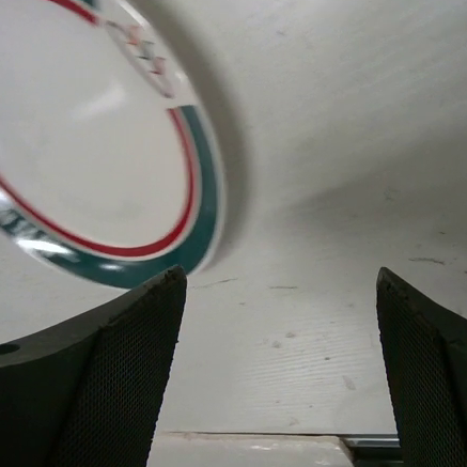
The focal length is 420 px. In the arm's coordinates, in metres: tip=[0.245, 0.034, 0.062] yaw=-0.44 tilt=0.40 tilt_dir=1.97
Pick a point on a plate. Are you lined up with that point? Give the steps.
Plate: at (74, 149)
Going straight down, the gripper lands at: (319, 201)
Offset right in the picture: about -0.129 m
Offset up in the picture: about 0.009 m
Picture right, in the arm's axes = (cos(yaw), sin(yaw)) = (cos(-0.44), sin(-0.44)) = (0.905, -0.426)
Picture up, in the arm's axes = (-sin(yaw), cos(yaw)) = (0.426, 0.905)
Move = offset right * picture right + offset up * picture up = -0.129 * (0.905, -0.426) + 0.009 * (0.426, 0.905) = (-0.113, 0.063) m
New position = tip + move = (0.245, 0.034) + (-0.113, 0.063) = (0.132, 0.097) m
Length of the move = sqrt((-0.113)^2 + 0.063^2) = 0.129 m
Lined up (within 0.02 m)? 0.129 >= 0.02, so no
